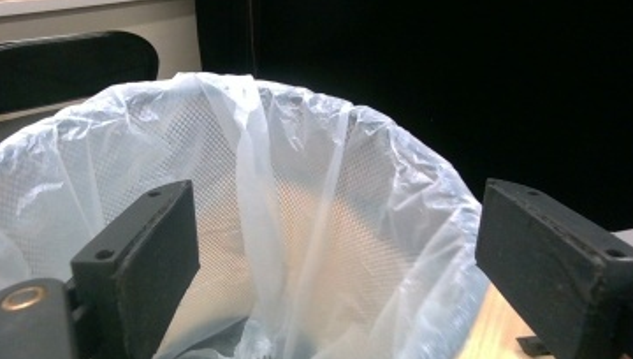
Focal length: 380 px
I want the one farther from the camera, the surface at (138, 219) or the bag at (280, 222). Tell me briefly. Probably the bag at (280, 222).
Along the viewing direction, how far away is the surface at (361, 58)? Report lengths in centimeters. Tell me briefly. 111.0cm, roughly.
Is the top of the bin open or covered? The top of the bin is open.
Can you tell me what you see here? A mesh waste bin lined with a translucent plastic bag sits between two dark gripper fingers, with a black surface behind it and a bit of light wood-coloured surface at the lower right.
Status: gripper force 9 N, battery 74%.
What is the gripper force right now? The gripper force is 9 N.
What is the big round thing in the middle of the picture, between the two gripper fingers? It is a mesh trash bin with a clear plastic liner in it.
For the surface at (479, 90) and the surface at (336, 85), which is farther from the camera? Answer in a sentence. The surface at (336, 85), it's more distant.
